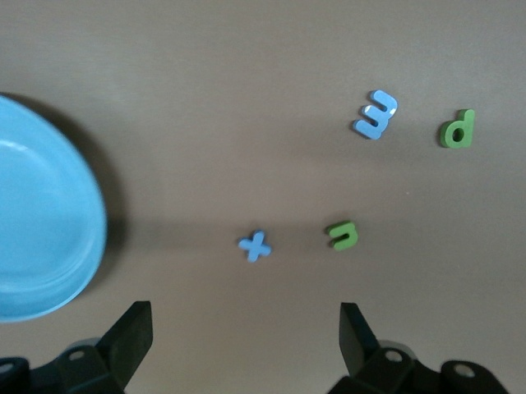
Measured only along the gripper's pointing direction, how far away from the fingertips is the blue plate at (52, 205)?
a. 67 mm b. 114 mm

b

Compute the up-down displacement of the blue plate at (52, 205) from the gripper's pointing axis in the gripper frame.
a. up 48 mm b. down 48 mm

a

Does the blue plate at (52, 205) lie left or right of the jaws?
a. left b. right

a

